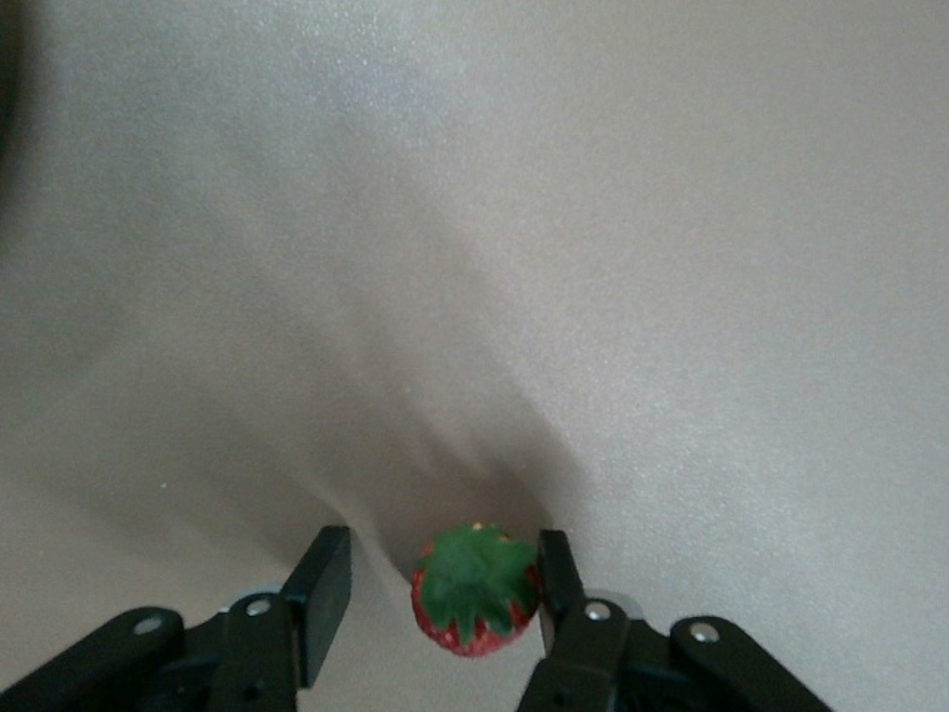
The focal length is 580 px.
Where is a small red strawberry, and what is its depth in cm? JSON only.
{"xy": [475, 598], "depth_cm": 13.2}
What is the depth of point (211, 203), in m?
0.140
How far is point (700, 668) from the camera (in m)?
0.098
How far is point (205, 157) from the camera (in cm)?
13.9
